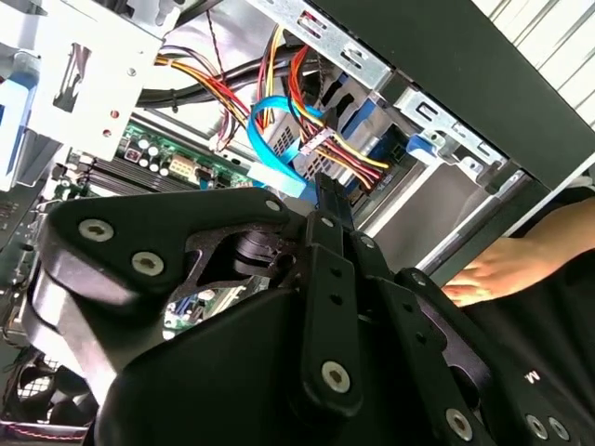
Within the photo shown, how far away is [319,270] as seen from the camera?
91mm

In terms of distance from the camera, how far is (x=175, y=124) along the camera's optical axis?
31.9 centimetres

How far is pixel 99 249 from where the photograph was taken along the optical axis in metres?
0.069

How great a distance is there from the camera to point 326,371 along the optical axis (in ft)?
0.215

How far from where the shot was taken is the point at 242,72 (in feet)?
0.822

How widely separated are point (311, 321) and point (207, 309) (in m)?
0.409

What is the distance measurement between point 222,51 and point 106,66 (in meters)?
0.166

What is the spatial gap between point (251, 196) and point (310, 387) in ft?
0.209

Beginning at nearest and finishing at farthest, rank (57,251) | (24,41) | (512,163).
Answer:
(57,251)
(24,41)
(512,163)

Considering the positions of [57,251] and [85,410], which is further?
[85,410]

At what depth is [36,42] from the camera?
0.134m

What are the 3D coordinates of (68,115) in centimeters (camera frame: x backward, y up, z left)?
(-15.2, 4.4, 9.5)

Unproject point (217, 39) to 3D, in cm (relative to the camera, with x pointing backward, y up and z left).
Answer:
(-28.5, 14.2, 6.2)

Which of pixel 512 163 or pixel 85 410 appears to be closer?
pixel 512 163

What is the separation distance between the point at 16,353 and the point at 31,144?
0.277 meters

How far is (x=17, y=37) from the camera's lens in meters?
0.128

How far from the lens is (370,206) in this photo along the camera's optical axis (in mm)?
226

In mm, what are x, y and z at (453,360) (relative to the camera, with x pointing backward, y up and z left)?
(-104, -40, -45)

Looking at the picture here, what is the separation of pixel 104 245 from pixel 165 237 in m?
0.013

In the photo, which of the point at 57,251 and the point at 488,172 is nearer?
the point at 57,251

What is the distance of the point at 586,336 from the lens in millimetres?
541

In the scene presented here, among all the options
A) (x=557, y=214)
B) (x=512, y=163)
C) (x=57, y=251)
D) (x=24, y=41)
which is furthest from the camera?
(x=557, y=214)
